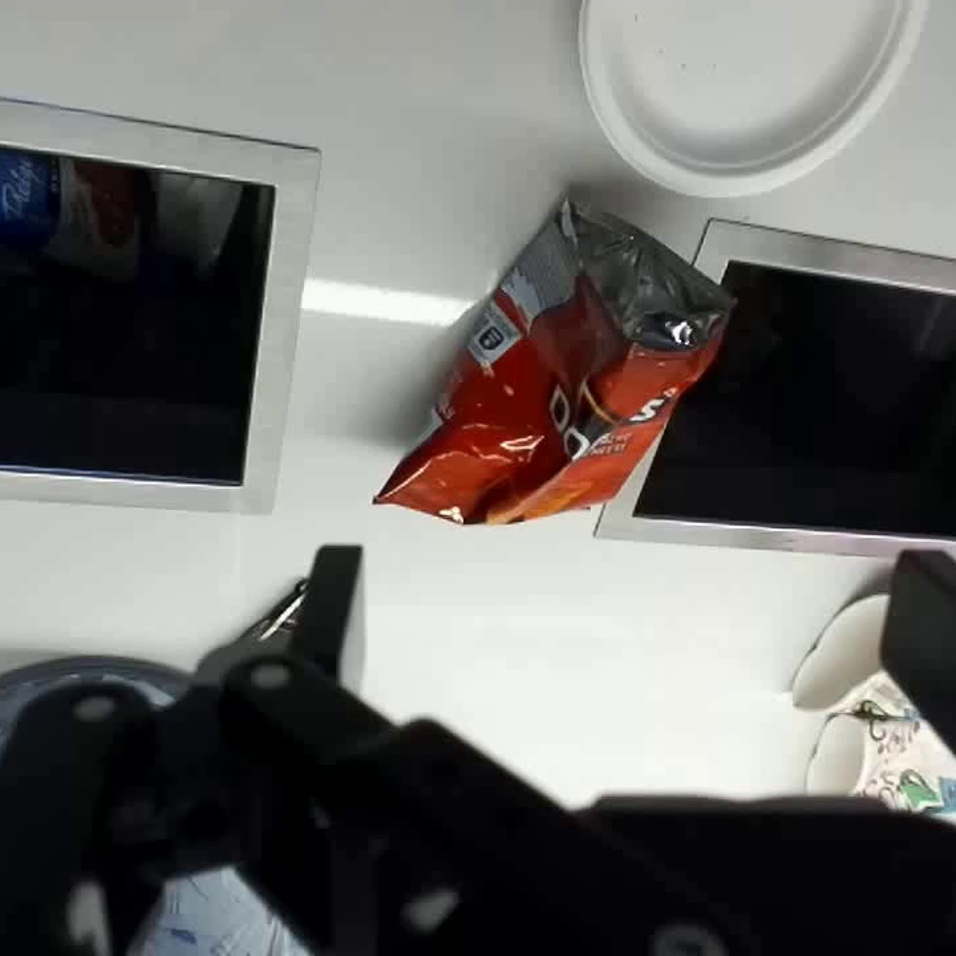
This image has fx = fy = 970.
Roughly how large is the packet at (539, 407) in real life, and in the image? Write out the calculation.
True size ≈ 15.8 cm
Opposite edges: (456, 522), (659, 243)
Apparent size = √((659 - 456)² + (522 - 243)²) = 345 px
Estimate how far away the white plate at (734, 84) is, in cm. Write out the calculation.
True size ≈ 13.1 cm
Opposite edges: (590, 98), (884, 98)
Apparent size = 884 - 590 = 294 px
Distance = focal length · true size / apparent size = 970 · 13.1 / 294 = 43.2 cm
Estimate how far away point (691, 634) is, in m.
0.615
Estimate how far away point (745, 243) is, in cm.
46.9
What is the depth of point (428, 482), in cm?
45.4
